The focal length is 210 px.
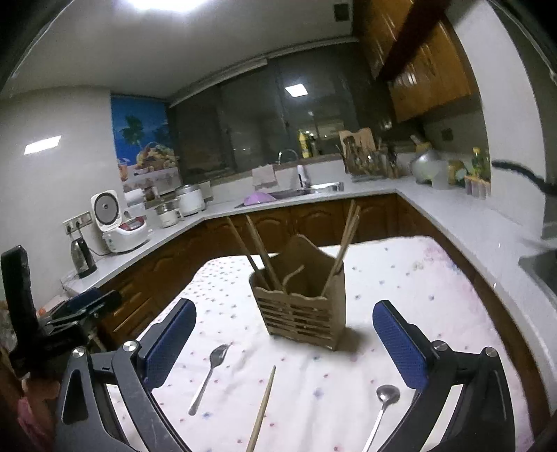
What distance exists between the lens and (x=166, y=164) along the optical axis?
6.764ft

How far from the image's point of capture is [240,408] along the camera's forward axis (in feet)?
0.797

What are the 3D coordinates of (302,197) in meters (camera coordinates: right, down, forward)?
(0.131, -0.270, 1.382)

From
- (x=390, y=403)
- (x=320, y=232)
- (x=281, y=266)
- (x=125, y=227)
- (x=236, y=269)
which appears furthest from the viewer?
(x=320, y=232)

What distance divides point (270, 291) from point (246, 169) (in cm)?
198.1

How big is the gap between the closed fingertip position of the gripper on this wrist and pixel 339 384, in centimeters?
23.5

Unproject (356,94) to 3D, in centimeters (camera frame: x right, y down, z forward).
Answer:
(68.5, -133.6, 157.2)

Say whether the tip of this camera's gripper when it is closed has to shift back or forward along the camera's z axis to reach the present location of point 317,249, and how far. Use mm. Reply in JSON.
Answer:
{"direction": "forward", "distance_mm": 213}

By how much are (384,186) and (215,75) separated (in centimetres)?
207.1

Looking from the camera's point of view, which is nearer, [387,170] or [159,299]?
[159,299]

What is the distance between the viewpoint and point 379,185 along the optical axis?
1330 millimetres

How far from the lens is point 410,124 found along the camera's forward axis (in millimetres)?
1505

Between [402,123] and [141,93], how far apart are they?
2669mm

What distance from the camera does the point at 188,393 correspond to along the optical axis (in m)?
0.273

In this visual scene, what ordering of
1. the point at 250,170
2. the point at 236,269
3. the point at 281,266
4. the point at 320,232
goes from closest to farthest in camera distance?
the point at 281,266 < the point at 236,269 < the point at 320,232 < the point at 250,170

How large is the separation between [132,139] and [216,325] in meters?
2.109

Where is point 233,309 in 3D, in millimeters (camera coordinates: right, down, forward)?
(-121, 173, 494)

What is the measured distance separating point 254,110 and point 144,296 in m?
1.924

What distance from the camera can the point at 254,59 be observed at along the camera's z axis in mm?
1599

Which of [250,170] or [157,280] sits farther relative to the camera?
[250,170]

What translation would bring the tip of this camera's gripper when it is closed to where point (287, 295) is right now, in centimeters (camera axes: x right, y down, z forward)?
(0.7, 5.1, 19.5)

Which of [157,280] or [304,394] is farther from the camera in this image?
[157,280]

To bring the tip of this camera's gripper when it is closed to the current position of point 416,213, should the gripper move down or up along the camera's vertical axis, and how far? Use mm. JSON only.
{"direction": "up", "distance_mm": 150}

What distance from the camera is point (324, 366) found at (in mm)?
298

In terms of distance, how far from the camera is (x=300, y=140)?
1.725 m

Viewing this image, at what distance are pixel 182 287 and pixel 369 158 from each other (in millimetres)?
1662

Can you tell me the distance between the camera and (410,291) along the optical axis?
1.312ft
